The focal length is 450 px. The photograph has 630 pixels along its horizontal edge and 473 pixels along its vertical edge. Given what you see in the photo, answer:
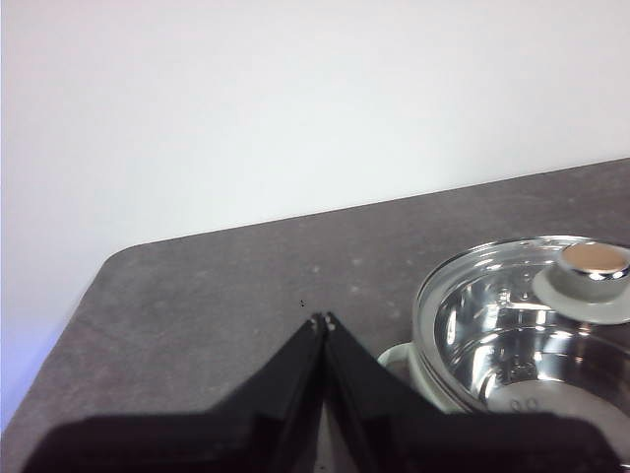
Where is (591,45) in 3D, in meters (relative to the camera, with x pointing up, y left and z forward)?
(0.341, -0.478, 0.798)

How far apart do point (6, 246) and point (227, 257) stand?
16.20 inches

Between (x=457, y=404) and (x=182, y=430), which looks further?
(x=457, y=404)

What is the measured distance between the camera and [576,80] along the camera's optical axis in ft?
2.705

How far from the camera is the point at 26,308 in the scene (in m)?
0.868

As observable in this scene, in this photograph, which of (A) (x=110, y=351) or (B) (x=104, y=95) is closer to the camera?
(A) (x=110, y=351)

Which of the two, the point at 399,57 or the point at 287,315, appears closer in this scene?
the point at 287,315

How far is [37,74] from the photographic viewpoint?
2.272 feet

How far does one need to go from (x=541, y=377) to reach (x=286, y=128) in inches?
21.87

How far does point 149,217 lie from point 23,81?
0.283 meters

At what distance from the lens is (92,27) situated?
675 mm

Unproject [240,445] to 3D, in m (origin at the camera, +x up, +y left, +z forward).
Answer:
(-0.024, 0.010, 0.052)

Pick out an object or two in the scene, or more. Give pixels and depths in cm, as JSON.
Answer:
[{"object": "steamer", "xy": [442, 394], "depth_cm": 29.8}]

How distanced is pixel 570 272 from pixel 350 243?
0.464 metres

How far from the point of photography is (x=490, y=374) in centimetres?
43.3

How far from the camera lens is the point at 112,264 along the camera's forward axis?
79.4cm

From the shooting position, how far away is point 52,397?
0.524 meters

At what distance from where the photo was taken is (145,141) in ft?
2.501
